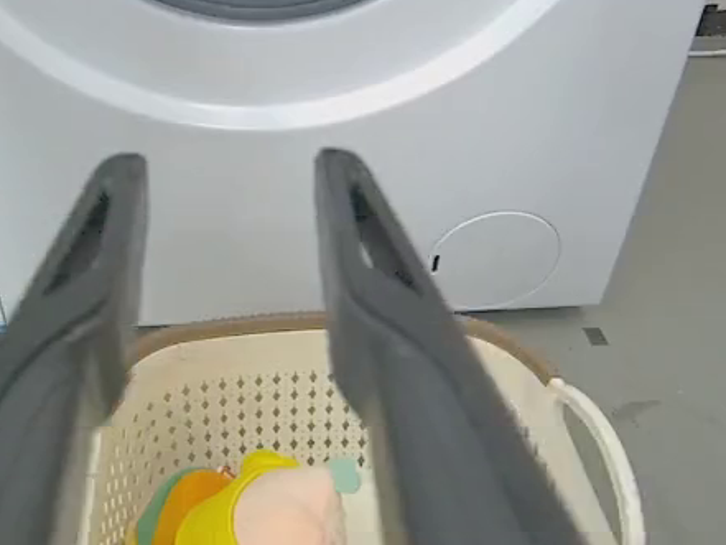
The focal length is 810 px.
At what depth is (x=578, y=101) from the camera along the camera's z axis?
59.7 cm

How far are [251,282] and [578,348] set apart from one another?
11.95 inches

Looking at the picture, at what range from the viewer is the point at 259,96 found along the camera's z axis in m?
0.564

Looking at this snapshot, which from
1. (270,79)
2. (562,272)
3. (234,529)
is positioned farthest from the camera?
(562,272)

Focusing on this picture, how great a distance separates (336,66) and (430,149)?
0.320 ft

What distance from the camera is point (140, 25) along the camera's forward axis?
0.514 metres

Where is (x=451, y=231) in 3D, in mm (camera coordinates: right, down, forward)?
(69, -34, 670)

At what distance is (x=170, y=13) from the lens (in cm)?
51.4

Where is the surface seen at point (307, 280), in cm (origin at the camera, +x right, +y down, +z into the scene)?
(-4.9, 0.7, 68.0)

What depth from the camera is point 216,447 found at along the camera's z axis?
1.948 feet

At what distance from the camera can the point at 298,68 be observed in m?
0.556

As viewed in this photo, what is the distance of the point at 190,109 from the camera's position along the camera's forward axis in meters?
0.556

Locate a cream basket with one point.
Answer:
[603, 447]

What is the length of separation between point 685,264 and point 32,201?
633 millimetres

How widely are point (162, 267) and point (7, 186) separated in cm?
13.9

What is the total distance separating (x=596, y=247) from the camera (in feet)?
2.330

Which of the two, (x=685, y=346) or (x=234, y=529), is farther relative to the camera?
(x=685, y=346)

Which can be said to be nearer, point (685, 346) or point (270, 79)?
point (270, 79)
